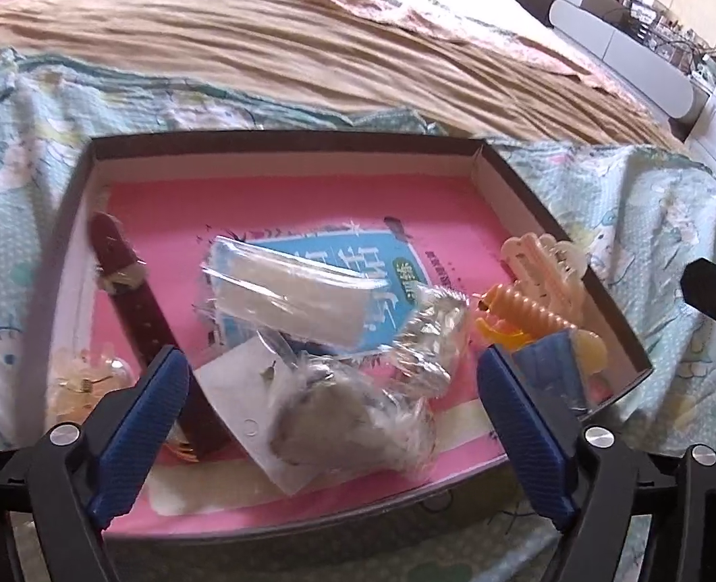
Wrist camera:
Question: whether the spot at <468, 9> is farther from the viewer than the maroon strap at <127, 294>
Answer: Yes

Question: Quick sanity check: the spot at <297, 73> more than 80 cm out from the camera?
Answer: No

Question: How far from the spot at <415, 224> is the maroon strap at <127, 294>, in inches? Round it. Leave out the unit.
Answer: 8

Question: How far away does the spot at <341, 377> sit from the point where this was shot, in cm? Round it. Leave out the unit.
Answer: 14

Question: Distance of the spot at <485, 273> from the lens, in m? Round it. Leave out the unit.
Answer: 0.27

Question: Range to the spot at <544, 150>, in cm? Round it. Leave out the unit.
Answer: 40

